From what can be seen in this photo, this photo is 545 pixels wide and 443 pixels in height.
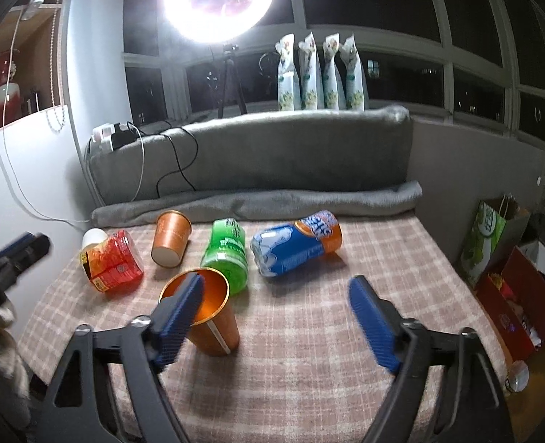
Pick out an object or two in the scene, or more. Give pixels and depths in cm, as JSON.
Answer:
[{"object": "white cup", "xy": [95, 237], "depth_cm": 34.0}, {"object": "orange cup", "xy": [215, 326], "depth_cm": 18.2}, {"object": "grey cushion", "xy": [255, 203], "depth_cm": 45.1}, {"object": "green bottle", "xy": [226, 254], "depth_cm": 28.0}, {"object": "blue bottle", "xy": [295, 243], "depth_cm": 30.0}, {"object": "red packet", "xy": [111, 263], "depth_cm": 28.6}]

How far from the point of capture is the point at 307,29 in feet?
2.72

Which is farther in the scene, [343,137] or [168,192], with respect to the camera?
[168,192]

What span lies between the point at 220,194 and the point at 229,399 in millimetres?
396

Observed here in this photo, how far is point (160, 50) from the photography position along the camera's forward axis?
33.81 inches

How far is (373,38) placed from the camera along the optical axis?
0.80 m

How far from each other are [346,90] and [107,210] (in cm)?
73.6

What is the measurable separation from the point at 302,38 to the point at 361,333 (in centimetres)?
124.3

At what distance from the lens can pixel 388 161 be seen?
421 mm

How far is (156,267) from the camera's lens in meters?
0.36

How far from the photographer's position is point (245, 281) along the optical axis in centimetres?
28.9

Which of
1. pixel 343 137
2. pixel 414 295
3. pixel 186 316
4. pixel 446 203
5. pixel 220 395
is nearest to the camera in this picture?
pixel 186 316

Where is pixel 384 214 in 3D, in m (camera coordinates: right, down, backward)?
(0.222, -0.013, -0.404)

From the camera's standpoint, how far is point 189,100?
3.633ft

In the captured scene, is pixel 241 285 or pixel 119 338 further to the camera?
pixel 241 285

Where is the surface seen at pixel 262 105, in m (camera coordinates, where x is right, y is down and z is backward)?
(-0.056, -0.629, -1.105)

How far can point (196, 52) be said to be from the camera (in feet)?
3.01

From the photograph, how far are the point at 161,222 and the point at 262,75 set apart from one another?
1.04 metres
